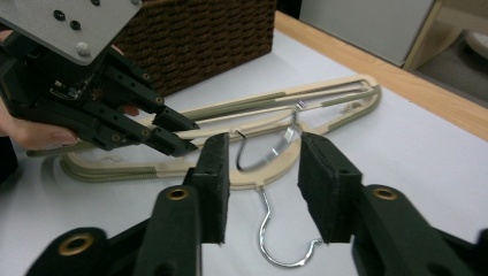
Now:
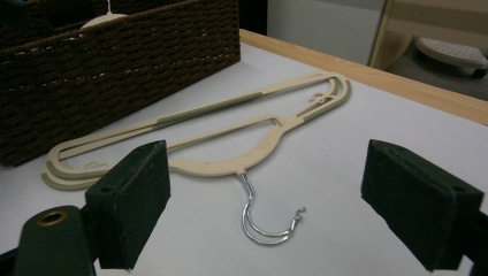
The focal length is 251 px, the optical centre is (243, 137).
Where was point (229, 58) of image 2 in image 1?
[260, 49]
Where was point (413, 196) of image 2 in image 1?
on the gripper
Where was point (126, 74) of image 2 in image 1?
[149, 62]
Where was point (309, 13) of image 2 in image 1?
out of view
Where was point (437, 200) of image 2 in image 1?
on the gripper
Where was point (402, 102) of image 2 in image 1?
[444, 123]
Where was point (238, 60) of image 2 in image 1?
[269, 51]
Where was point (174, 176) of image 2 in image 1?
hidden
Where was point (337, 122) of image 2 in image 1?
[368, 138]
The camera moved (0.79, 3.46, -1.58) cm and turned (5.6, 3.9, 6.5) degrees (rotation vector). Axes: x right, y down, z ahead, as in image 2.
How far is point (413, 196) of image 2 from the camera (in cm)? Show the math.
Match in image 1: it moves with the camera, so can't triangulate
Depth ≈ 7.5 cm
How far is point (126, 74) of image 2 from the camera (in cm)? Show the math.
Match in image 1: (149, 62)
Lens distortion: small
Without the rotation = (149, 62) rotated by (-5.6, -3.9, -6.5) degrees = (125, 98)
Parallax in y = 98 - 74 = 24 px
Pixels from centre = 98 - 137 = -39 px
Depth = (focal length * move down - pixels from centre * move ahead) / parallax = (251 * 3.46 - (-39) * (-1.58)) / 24 = (868.46 - 61.62) / 24 = 806.84 / 24 = 33.6 cm
